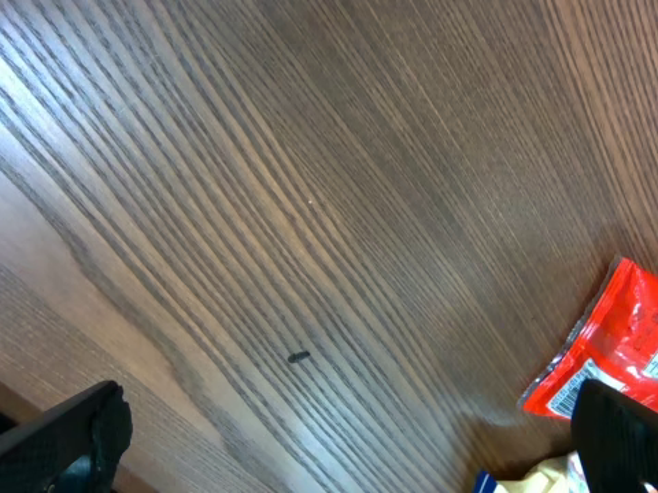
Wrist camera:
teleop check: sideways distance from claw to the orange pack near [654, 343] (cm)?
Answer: 16.4cm to the right
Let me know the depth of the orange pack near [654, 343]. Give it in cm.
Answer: about 23.9cm
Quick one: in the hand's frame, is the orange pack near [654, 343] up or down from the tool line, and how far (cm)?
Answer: 7.9cm down
